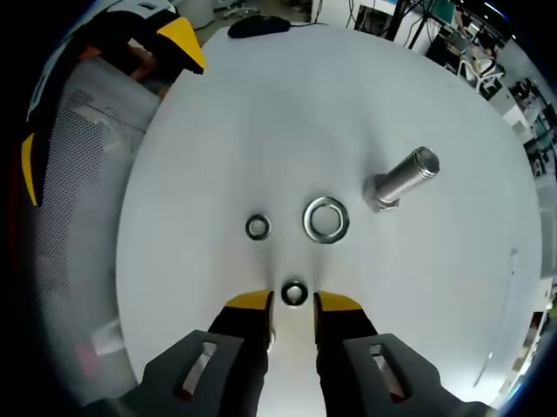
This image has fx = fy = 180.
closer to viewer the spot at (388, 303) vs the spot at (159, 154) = spot at (388, 303)
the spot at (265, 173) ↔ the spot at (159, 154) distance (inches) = 4.6
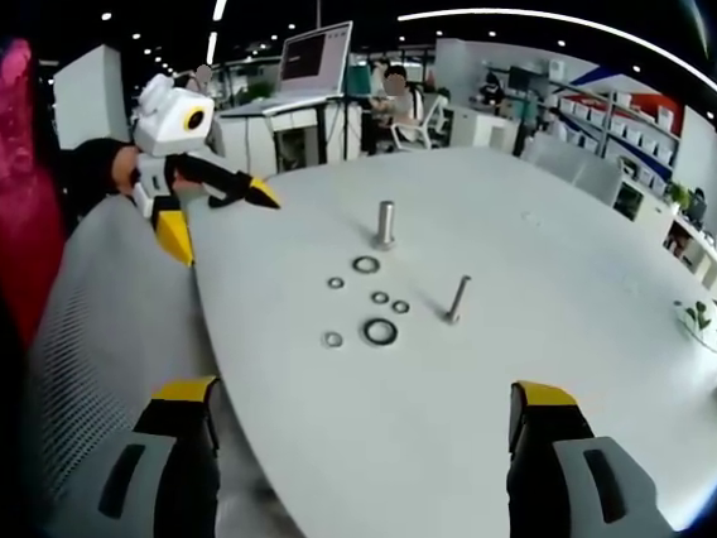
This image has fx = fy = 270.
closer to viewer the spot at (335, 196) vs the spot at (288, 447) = spot at (288, 447)
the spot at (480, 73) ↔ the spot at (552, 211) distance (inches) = 147.7
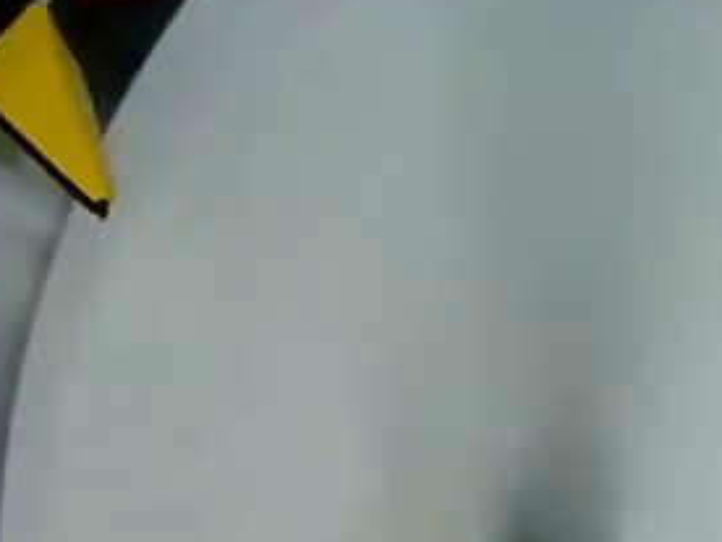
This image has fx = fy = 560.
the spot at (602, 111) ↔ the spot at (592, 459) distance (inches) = 5.0
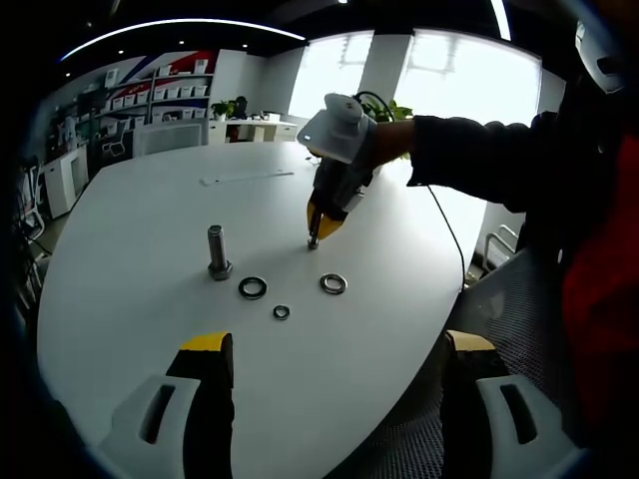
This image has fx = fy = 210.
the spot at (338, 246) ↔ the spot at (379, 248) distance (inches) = 3.2
